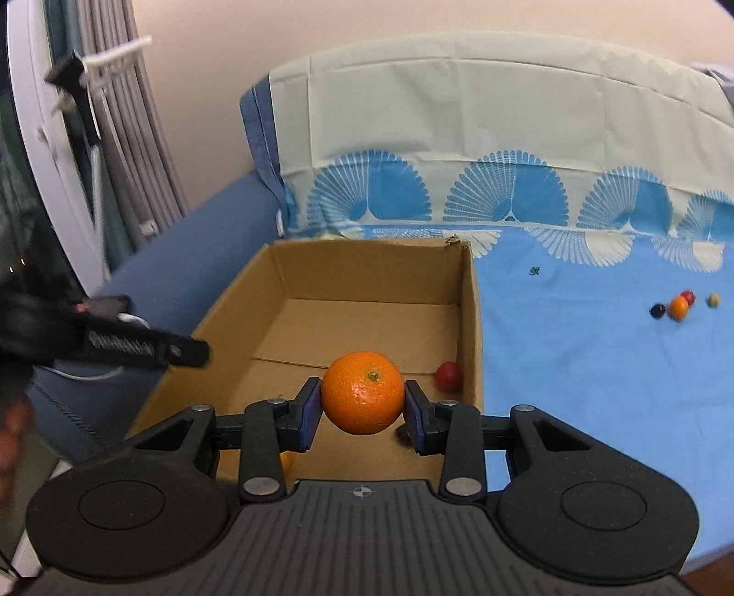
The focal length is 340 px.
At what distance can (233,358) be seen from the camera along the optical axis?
405 mm

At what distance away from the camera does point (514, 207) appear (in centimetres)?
65.3

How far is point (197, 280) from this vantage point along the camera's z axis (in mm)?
469

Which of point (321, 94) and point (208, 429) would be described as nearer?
point (208, 429)

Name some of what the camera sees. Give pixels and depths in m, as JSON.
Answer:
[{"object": "mandarin", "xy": [363, 392], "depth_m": 0.117}]

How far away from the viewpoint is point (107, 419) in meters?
0.29

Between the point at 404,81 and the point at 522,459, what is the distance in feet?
2.33

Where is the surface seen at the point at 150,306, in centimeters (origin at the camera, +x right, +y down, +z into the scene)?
(-28.2, -0.1, 39.0)

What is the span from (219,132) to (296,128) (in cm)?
38.8

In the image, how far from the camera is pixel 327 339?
1.517ft

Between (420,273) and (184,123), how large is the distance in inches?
37.00

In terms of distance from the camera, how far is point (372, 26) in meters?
0.62

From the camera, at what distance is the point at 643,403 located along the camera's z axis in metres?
0.31

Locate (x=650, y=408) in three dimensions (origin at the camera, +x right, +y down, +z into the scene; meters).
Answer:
(0.354, 0.126, 0.300)

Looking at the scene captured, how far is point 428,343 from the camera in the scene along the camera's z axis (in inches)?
16.97

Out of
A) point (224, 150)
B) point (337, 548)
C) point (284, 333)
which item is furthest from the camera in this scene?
point (224, 150)

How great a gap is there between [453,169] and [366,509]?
695 millimetres

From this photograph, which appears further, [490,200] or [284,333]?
[490,200]
